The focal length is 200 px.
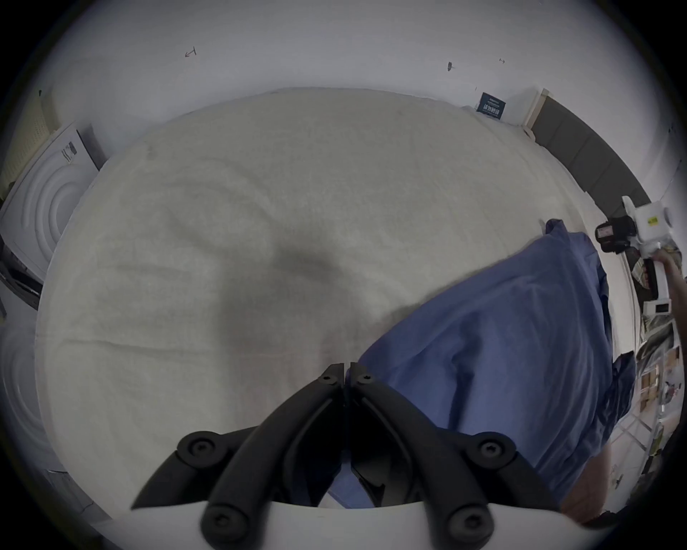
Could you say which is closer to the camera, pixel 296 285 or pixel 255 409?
pixel 255 409

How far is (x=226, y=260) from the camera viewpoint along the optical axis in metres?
0.162

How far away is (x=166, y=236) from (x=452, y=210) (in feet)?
1.102

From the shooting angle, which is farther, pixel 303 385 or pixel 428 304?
pixel 428 304

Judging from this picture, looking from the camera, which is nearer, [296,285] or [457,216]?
[296,285]

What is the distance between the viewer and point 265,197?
7.84 inches

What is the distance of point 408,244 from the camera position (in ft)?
0.607

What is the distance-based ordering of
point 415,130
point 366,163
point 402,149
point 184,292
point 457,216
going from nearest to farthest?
point 184,292
point 457,216
point 366,163
point 402,149
point 415,130

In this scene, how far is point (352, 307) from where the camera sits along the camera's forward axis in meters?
0.153

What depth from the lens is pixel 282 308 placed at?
14.8 centimetres

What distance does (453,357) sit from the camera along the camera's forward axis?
0.470 feet

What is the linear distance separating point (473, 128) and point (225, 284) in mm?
701

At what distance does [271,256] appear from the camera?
0.549ft

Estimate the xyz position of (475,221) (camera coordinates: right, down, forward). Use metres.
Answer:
(0.162, -0.067, 0.212)

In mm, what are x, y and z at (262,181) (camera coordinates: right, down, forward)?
(-97, -112, 213)

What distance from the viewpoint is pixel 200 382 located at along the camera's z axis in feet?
0.383

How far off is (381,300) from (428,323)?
0.042 meters

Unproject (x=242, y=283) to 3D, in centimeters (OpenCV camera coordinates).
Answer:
(-8.4, 0.6, 15.4)

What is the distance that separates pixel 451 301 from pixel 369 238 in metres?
0.092

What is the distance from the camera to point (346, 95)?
1.421 feet

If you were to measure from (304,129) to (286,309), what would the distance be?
0.312 meters

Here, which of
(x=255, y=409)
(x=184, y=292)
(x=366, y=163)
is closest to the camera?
(x=255, y=409)

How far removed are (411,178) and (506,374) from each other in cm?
24.7
